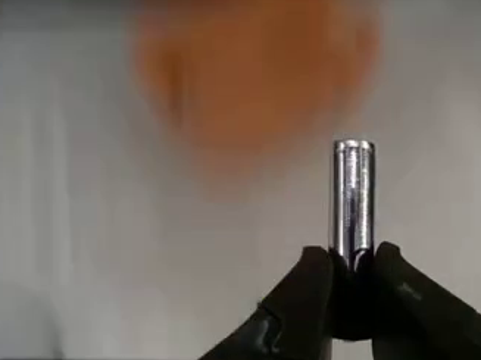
The nearer to the camera, of the small silvery cylindrical battery @ column 352, row 200 and the blurred orange bin @ column 255, row 46, is the small silvery cylindrical battery.
As the crow flies, the blurred orange bin @ column 255, row 46 to the small silvery cylindrical battery @ column 352, row 200 is 276mm.
